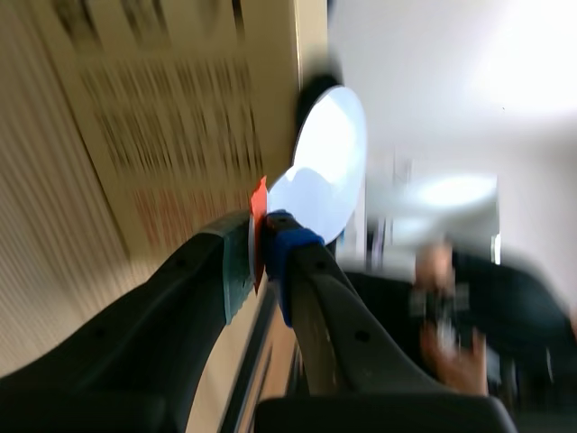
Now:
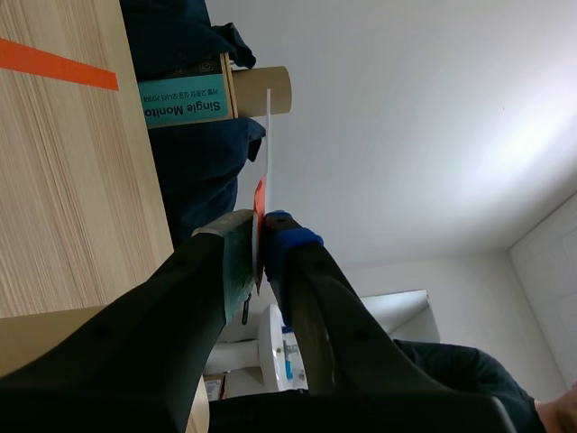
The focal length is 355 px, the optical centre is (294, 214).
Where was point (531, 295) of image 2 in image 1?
out of view
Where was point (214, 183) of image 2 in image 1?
out of view
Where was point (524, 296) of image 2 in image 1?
out of view
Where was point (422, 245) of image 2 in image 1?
[507, 133]
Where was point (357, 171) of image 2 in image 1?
[459, 25]
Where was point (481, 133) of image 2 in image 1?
out of view
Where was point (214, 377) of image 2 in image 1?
hidden
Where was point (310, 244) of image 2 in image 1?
on the gripper
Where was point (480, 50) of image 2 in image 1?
out of view
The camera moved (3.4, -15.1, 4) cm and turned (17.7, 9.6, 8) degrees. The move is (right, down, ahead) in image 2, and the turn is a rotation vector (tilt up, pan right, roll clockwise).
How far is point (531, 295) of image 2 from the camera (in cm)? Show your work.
In image 1: out of view, so can't triangulate
Depth ≈ 234.1 cm
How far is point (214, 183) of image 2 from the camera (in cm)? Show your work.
In image 1: out of view, so can't triangulate
Depth ≈ 58.4 cm
